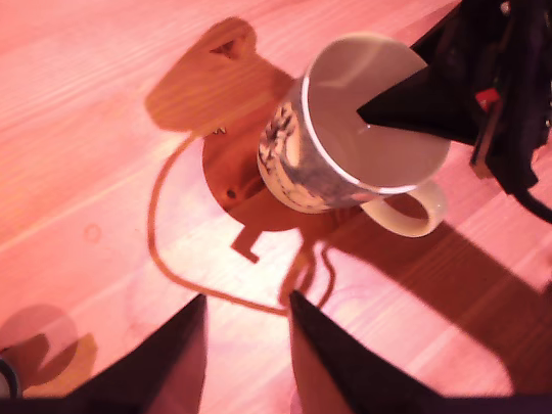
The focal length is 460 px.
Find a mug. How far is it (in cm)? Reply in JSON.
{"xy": [323, 159], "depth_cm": 20.5}
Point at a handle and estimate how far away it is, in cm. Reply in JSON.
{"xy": [427, 194], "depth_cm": 23.8}
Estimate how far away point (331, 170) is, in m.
0.21
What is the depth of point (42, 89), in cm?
26.1
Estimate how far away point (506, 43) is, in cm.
17.8
